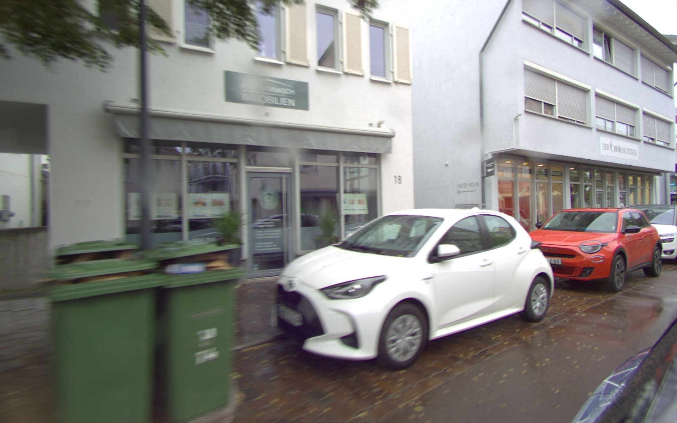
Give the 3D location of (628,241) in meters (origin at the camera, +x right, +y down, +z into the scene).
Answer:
(5.61, 0.62, 6.67)

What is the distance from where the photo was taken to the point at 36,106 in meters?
5.91

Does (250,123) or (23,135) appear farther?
(23,135)

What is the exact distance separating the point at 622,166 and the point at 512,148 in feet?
31.9

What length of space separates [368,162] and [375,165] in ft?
0.77

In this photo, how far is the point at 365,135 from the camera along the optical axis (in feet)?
26.6

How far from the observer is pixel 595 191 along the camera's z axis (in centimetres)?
1544

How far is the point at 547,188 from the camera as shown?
13.5 metres

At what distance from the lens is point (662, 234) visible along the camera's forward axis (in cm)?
785

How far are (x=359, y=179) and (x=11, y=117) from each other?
8.25 meters

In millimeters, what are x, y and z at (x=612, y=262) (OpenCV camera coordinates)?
(4971, 943, 6255)

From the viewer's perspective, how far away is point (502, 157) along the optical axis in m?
11.3

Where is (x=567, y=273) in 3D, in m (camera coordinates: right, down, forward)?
(4.36, 1.18, 6.52)

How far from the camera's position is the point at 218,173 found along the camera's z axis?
699cm

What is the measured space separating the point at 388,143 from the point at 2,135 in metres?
8.62

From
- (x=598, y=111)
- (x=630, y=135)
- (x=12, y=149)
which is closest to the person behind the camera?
(x=12, y=149)

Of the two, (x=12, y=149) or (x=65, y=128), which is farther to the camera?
(x=12, y=149)

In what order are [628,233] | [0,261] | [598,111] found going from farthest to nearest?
[598,111], [0,261], [628,233]

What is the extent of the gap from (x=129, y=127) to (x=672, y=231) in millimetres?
13306

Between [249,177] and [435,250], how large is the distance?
162 inches

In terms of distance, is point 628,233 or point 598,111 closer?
point 628,233

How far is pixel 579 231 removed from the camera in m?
6.90

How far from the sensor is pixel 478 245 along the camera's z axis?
4.34 metres
